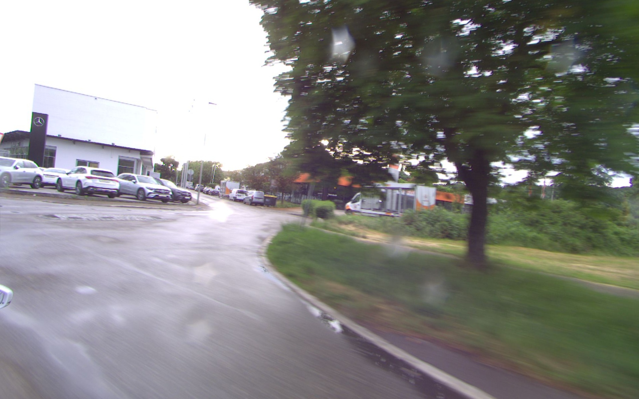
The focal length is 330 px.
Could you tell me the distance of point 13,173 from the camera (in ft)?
59.2

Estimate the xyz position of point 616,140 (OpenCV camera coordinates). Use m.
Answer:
(3.18, -0.70, 3.54)

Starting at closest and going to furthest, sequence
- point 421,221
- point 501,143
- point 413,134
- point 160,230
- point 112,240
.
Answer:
point 501,143, point 413,134, point 112,240, point 160,230, point 421,221

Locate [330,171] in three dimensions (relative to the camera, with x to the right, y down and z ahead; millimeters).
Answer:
(218, -810, 7476)

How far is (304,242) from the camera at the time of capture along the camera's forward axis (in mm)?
9730

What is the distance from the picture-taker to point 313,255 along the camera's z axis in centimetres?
808

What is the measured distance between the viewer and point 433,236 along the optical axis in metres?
19.3

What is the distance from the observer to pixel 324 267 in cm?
724

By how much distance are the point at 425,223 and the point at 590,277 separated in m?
9.48

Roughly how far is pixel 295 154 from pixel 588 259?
21251mm

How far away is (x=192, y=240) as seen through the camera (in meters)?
9.65

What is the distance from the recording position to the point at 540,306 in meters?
5.21

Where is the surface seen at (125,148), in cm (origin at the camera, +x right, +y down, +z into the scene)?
(-2659, -786, 4463)

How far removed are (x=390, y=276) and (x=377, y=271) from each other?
292 millimetres

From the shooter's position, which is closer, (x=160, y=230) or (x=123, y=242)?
(x=123, y=242)

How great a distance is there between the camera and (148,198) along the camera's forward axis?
20.7 meters

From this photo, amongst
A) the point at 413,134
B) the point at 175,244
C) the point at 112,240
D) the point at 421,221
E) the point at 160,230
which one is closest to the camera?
the point at 413,134

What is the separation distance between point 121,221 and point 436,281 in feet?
34.6

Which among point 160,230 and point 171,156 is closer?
point 160,230

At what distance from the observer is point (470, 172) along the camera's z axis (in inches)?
308

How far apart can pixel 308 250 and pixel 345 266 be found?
1.48 m

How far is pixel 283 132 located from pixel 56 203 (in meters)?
14.1

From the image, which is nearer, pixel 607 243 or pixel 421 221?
pixel 421 221
